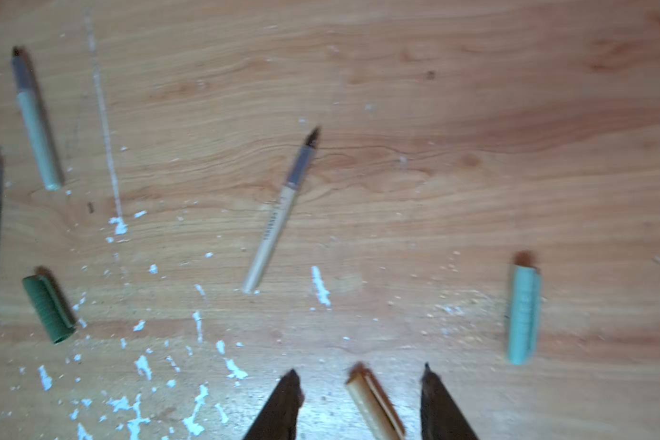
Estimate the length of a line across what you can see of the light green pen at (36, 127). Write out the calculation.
True size ≈ 12.3 cm
Opposite edges: (13, 48), (55, 189)
Size in the image = √((55 - 13)² + (189 - 48)²) = 147 px
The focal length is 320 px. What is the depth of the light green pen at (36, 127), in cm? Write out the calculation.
Depth = focal length × true size / size in the image = 320 × 12.3 / 147 = 26.8 cm
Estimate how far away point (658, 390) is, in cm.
19.8
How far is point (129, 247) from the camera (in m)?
0.261
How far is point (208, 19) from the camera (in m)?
0.252
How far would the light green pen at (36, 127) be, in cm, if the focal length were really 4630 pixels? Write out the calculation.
Depth = focal length × true size / size in the image = 4630 × 12.3 / 147 = 387.4 cm
